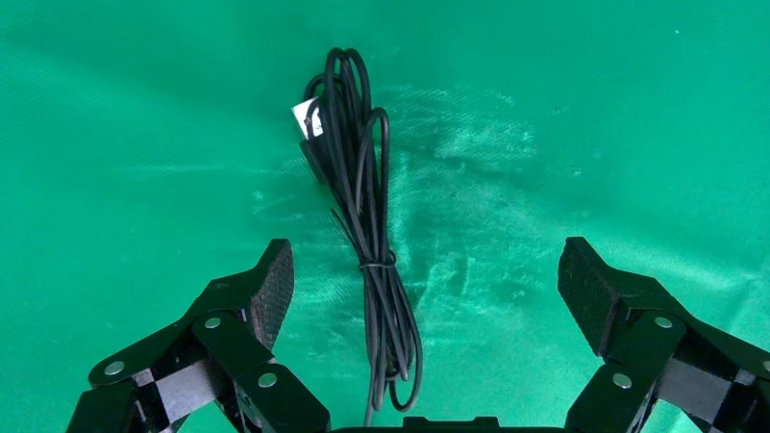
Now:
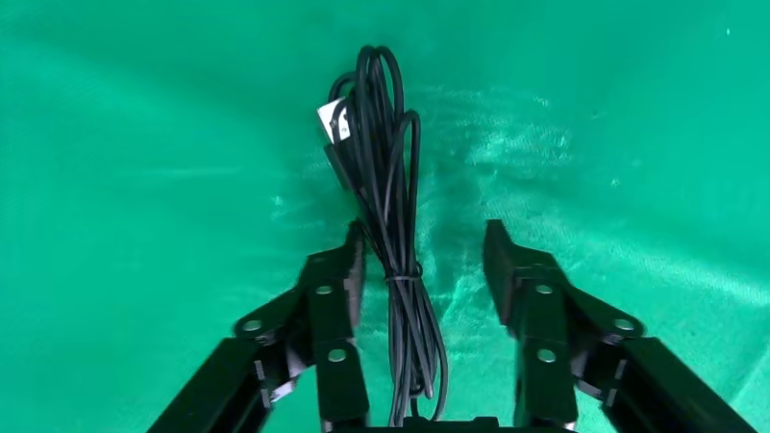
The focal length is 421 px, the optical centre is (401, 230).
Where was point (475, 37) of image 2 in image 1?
[429, 38]
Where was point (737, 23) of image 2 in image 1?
[669, 24]
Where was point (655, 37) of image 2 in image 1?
[595, 37]
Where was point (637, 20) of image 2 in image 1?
[578, 22]
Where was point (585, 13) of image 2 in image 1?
[530, 16]
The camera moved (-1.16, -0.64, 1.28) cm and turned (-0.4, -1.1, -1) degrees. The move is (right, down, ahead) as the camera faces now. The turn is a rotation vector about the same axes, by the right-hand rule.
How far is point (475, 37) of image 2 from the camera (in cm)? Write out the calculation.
In image 1: (429, 38)
Lens distortion: small
Without the rotation = (429, 38) rotated by (0.4, 1.1, 1) degrees = (441, 35)
Disparity in x = 441 - 475 = -34 px
Pixels from centre = 441 - 401 = 40 px
Depth = (focal length * move right - pixels from centre * move ahead) / disparity = (421 * (-1.16) - 40 * 1.28) / (-34) = (-488.36 - 51.2) / (-34) = -539.56 / (-34) = 15.9 cm
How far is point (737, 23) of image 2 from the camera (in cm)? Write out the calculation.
In image 1: (669, 24)
Lens distortion: small
Without the rotation = (669, 24) rotated by (0.4, 1.1, 1) degrees = (685, 23)
Disparity in x = 685 - 737 = -52 px
Pixels from centre = 685 - 401 = 284 px
Depth = (focal length * move right - pixels from centre * move ahead) / disparity = (421 * (-1.16) - 284 * 1.28) / (-52) = (-488.36 - 363.52) / (-52) = -851.88 / (-52) = 16.4 cm
